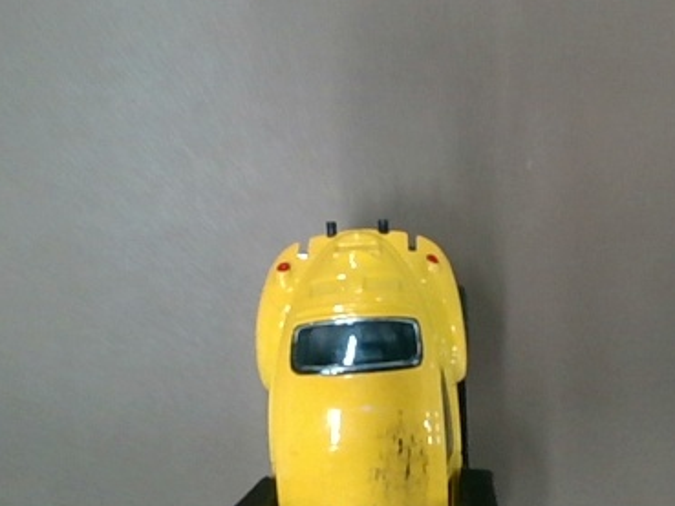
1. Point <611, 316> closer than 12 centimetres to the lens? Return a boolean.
False
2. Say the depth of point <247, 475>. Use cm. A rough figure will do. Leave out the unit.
22
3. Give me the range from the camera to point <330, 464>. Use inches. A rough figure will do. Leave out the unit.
5
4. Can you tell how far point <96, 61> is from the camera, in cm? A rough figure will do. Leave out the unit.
21
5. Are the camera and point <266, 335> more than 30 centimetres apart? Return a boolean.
False
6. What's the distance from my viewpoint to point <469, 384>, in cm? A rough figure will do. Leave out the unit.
22
